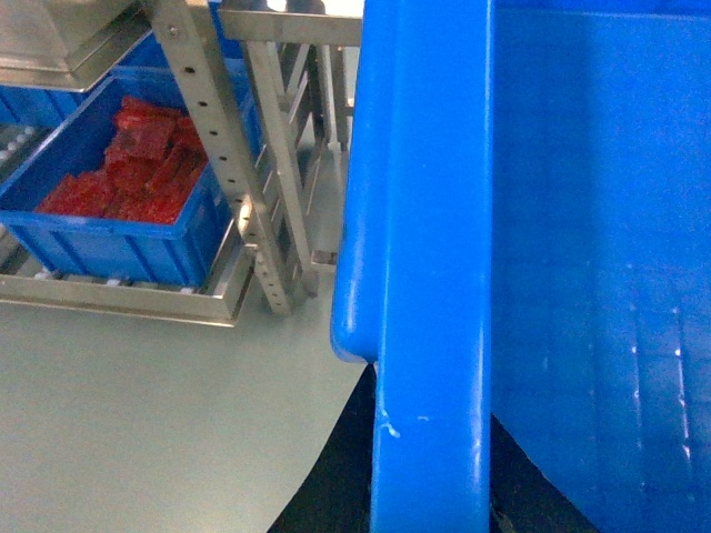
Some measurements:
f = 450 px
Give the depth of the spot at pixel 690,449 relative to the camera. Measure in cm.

I'd say 21.1 cm.

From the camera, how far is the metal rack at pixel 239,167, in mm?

It's 736 mm away.

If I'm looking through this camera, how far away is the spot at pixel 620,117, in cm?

Estimated at 24.4 cm.

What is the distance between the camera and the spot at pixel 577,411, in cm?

The depth is 20.8 cm.

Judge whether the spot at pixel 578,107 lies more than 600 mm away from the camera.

No

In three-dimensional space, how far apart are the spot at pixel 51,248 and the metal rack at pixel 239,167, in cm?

About 46.9 cm.

